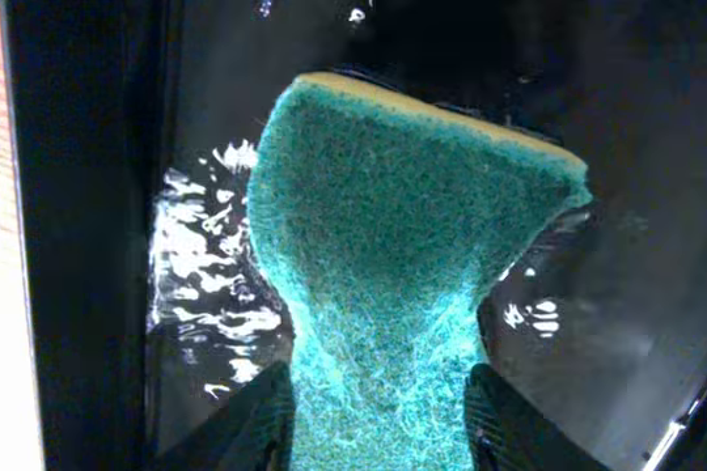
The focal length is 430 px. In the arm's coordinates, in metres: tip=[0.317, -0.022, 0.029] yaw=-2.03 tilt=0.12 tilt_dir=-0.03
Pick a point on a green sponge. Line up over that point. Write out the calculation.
Green sponge: pixel (402, 262)
Spot straight below the gripper: (375, 370)
Offset right in the image ≈ 0.005 m
Offset up in the image ≈ 0.028 m
Image right, in the arm's axes = (cos(yaw), sin(yaw)) = (cos(-2.03), sin(-2.03)) = (-0.443, -0.896)
Image up, in the arm's axes = (-sin(yaw), cos(yaw)) = (0.896, -0.443)
Move = offset right * image right + offset up * image up = 0.005 * (-0.443, -0.896) + 0.028 * (0.896, -0.443) = (0.023, -0.017) m
Goal = tip + move = (0.317, -0.022) + (0.023, -0.017) = (0.340, -0.039) m
Distance to move = sqrt(0.023^2 + (-0.017)^2) = 0.029 m
Lined up already (within 0.02 m)? 0.029 >= 0.02, so no
